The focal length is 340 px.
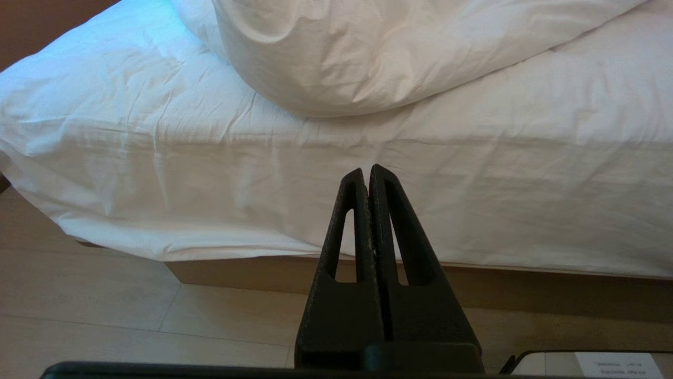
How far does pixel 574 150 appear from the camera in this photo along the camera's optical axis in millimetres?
387

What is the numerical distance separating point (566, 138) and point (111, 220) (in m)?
0.72

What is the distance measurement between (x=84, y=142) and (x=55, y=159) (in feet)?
0.27

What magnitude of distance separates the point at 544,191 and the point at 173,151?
49.1 centimetres

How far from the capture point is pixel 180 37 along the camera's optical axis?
595 mm

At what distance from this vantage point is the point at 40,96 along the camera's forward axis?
1.744 feet

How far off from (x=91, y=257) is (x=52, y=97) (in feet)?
2.08

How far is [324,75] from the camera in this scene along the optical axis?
34.2 cm

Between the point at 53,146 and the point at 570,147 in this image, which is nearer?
the point at 570,147

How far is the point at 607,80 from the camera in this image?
0.40 meters

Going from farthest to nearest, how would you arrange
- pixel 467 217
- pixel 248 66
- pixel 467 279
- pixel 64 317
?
pixel 64 317 > pixel 467 279 > pixel 467 217 > pixel 248 66

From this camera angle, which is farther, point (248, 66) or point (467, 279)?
point (467, 279)

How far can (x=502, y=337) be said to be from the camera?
750 mm

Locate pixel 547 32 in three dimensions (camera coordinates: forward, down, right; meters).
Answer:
(0.428, -0.204, 0.266)

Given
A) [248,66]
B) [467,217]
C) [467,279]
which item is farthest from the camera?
[467,279]

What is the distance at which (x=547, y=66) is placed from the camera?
42.0 centimetres

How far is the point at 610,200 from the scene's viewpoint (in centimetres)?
41.1

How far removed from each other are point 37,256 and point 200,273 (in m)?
0.57

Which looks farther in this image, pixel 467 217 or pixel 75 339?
pixel 75 339

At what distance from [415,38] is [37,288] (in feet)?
3.77

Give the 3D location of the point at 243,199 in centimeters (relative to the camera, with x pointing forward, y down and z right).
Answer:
(52.3, 0.7, -14.0)

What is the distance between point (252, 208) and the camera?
1.736 feet

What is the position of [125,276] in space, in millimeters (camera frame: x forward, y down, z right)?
(935, 220, -571)
